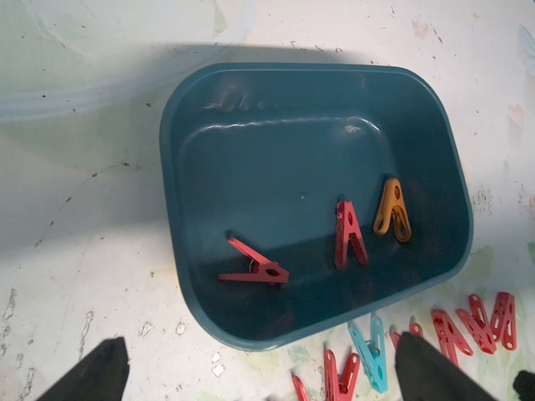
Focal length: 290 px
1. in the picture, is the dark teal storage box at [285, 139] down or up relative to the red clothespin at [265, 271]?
up
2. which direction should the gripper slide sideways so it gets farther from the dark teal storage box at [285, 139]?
left
